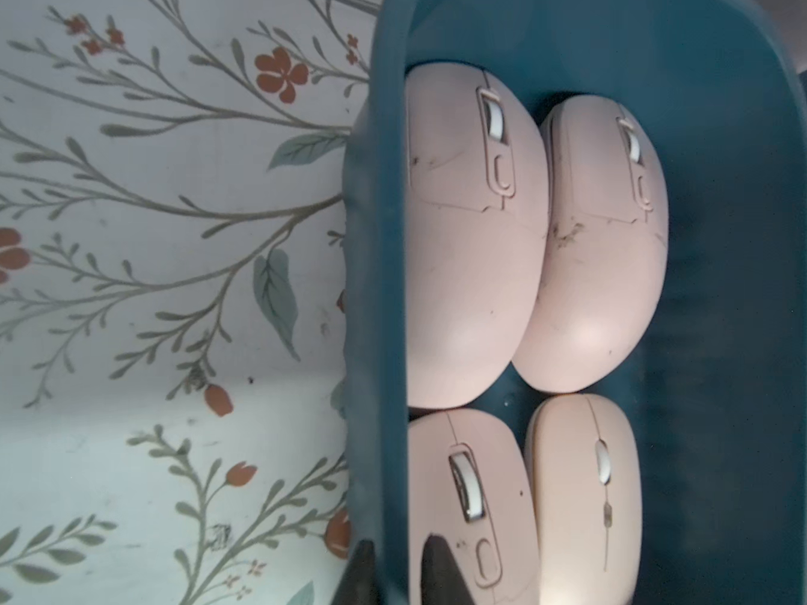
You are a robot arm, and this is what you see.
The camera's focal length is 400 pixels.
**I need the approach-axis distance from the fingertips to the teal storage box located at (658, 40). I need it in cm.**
9.4 cm in the pointing direction.

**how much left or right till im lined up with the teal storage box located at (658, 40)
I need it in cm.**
Looks like 8.2 cm right.

